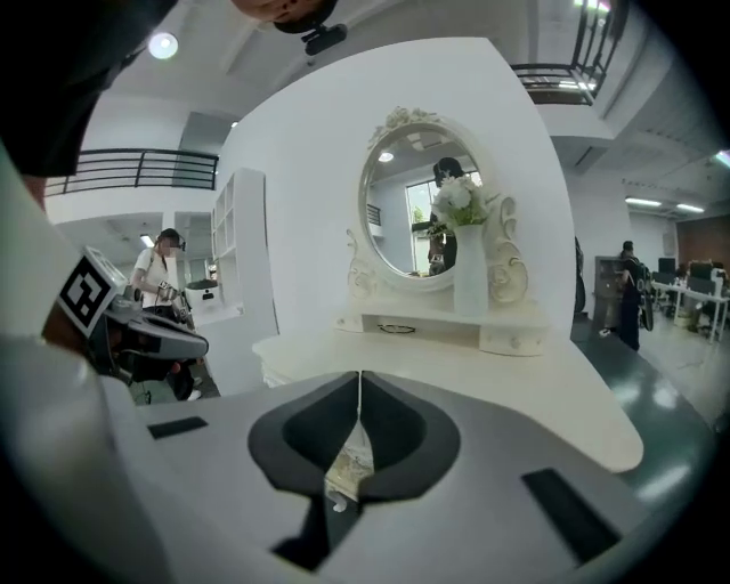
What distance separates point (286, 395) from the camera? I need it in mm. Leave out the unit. 71
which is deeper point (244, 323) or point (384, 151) point (244, 323)
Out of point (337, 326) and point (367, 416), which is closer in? point (367, 416)
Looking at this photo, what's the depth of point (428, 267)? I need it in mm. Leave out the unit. 532
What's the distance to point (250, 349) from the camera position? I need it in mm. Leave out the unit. 1100
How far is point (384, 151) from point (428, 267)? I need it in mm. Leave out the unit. 473
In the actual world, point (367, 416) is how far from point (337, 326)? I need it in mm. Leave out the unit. 567
